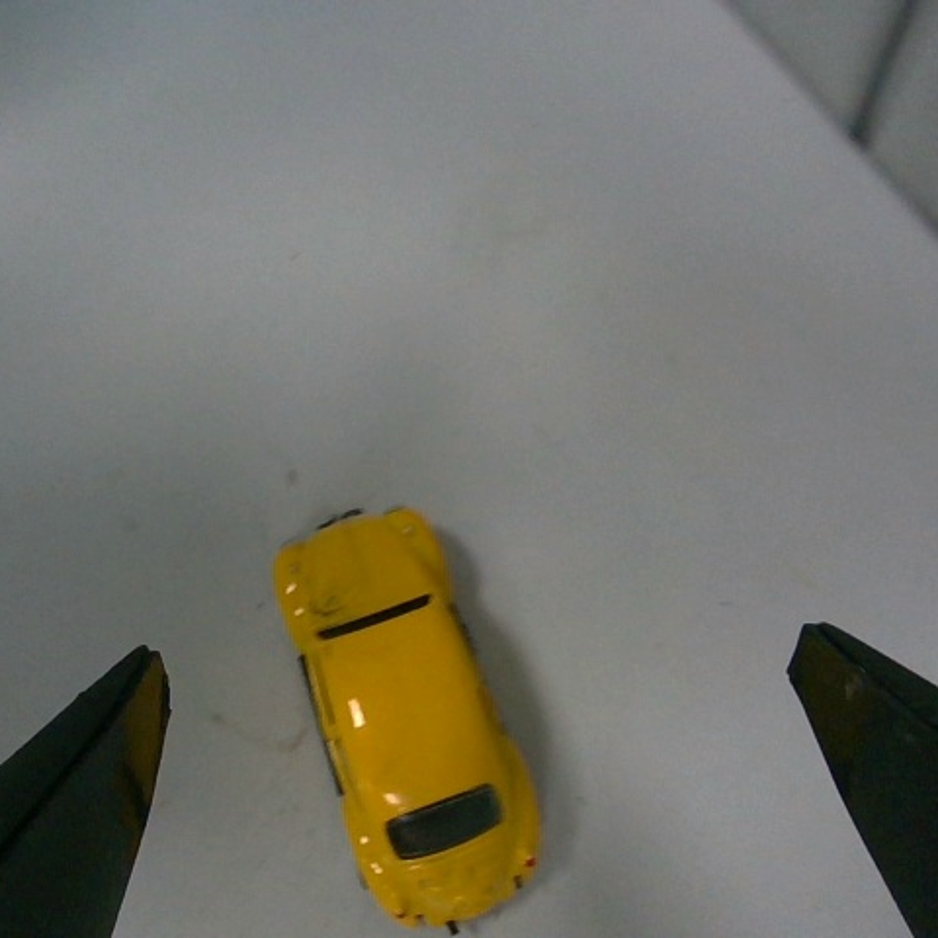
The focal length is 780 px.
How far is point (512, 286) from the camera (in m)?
0.29
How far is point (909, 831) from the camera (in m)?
0.08
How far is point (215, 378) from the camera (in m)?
0.28
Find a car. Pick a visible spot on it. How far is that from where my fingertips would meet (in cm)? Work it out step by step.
Where the fingertips would meet: pixel (444, 653), depth ≈ 10.0 cm
Car: pixel (428, 770), depth ≈ 17.6 cm
Forward = object depth − fingertip depth = 17.6 − 10.0 = 7.6 cm
Right of the fingertips ≈ 0.2 cm
Down from the fingertips ≈ 4.4 cm
Total distance = √(forward² + right² + down²) = √(7.6² + 0.2² + 4.4²) = 8.8 cm
